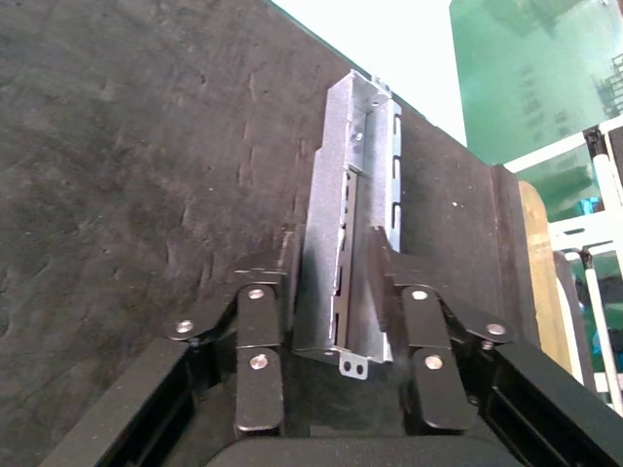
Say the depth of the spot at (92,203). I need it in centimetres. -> around 12.1 cm
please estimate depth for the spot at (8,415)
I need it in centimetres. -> around 10.1 cm
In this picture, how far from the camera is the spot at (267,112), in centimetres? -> around 17.0 cm
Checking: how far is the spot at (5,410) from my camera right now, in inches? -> around 4.0 in
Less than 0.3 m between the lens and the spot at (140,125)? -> yes
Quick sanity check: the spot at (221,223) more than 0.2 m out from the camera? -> no
